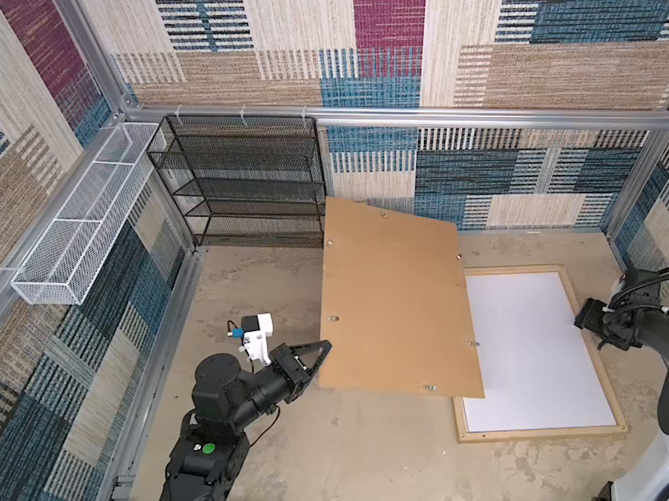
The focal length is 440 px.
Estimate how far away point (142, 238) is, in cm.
103.4
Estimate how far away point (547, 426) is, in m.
0.878
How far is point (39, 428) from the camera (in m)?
0.725
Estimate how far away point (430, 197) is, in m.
1.191
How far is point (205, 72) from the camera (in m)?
0.900
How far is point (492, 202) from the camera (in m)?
1.210
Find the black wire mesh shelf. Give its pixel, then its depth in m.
(218, 165), 1.083 m
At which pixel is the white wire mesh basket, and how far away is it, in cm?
(63, 262), 72.0 cm
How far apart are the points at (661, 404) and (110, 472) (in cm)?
99.0
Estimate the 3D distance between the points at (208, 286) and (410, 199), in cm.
58.0
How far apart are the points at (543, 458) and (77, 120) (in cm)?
110.0
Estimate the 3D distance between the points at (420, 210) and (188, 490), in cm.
89.3
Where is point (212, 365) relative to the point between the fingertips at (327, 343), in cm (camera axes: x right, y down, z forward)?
-13.2, 0.4, -15.8
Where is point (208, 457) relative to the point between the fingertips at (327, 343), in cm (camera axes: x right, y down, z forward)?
-12.8, 11.7, -18.0
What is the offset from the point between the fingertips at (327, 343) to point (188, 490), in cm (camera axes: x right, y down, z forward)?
-13.8, 14.3, -21.4
